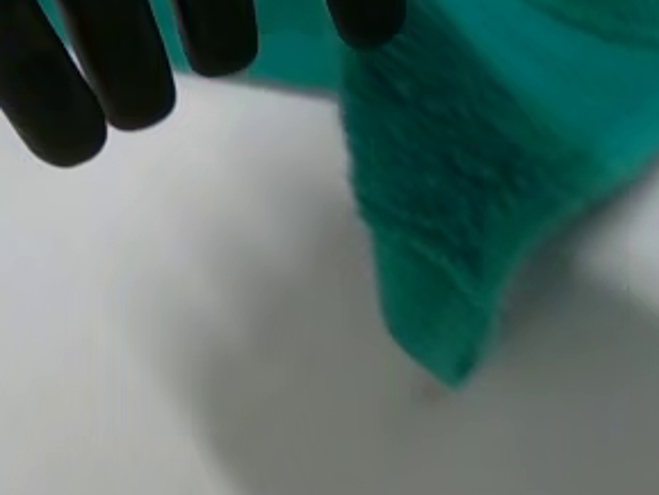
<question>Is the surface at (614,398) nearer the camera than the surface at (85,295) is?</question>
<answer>yes</answer>
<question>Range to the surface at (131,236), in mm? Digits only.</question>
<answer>288</answer>
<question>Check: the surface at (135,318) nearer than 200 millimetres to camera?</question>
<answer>no</answer>
